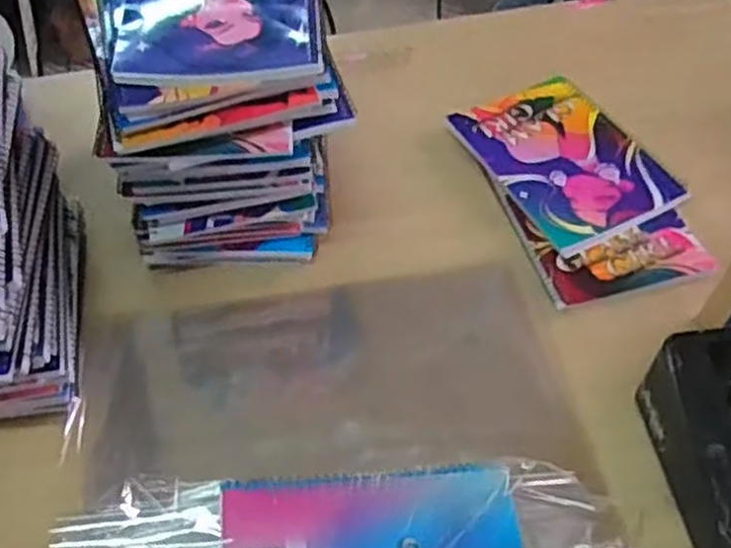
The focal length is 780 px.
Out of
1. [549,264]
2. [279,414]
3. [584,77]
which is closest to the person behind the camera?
[279,414]

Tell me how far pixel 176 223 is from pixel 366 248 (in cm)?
18.2

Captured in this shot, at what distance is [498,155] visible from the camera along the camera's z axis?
813 mm

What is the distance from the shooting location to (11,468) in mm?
613

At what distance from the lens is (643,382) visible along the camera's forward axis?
2.116ft

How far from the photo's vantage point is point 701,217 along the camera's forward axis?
30.61 inches

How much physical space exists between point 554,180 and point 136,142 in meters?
0.422

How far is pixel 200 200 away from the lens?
65.5 centimetres

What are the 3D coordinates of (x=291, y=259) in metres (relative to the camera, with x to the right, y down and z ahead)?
(-0.070, -0.014, 0.729)

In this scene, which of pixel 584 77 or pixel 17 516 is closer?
pixel 17 516

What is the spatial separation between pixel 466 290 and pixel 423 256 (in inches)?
2.20

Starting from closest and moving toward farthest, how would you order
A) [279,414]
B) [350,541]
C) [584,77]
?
1. [350,541]
2. [279,414]
3. [584,77]

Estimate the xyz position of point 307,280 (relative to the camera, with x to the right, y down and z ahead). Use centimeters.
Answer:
(-5.5, 0.6, 72.6)

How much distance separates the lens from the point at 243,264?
2.387 ft

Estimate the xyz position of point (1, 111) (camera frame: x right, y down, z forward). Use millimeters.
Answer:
(-257, -115, 533)

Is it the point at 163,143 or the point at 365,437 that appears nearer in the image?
the point at 163,143

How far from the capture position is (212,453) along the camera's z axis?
64.9cm

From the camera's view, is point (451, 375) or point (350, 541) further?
point (451, 375)

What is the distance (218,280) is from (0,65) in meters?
0.266

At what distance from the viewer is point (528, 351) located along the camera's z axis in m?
0.672

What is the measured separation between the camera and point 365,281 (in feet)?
2.387

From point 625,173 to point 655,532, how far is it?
364 mm

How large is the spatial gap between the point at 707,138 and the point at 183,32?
51.8 centimetres
